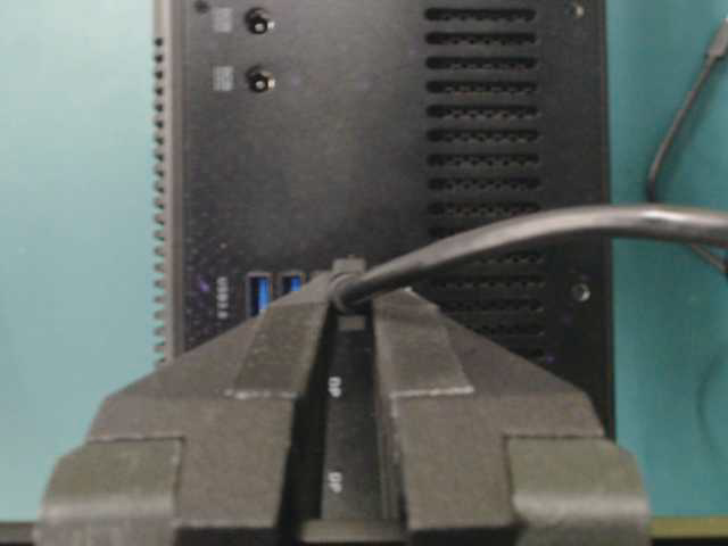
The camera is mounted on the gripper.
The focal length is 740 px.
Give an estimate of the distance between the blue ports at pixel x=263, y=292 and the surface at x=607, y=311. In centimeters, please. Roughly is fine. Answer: 9 centimeters.
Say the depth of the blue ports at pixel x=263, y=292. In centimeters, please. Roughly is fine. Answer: 18 centimeters.
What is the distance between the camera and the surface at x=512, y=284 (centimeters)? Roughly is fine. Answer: 19 centimeters.
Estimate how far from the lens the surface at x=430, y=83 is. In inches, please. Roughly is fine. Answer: 7 inches.
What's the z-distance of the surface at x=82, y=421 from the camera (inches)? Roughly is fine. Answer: 13 inches.
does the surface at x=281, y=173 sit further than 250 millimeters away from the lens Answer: No.
